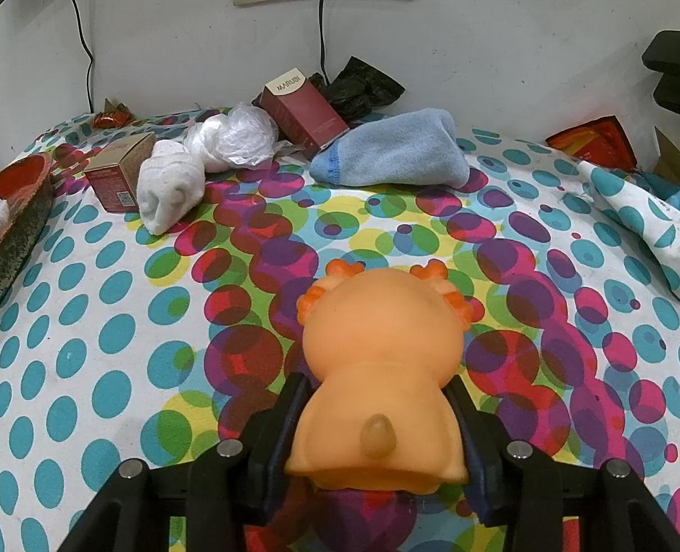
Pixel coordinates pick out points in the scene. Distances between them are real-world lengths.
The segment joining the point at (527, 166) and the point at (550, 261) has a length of 109 mm.
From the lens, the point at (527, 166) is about 234 mm away.
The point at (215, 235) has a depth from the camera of 193 mm.
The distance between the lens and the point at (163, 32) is 280 mm.
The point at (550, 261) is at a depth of 166 mm.
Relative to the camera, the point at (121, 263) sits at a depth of 186 mm.
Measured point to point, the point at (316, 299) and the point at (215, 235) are 104 mm apart.
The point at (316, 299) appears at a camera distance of 118 mm.
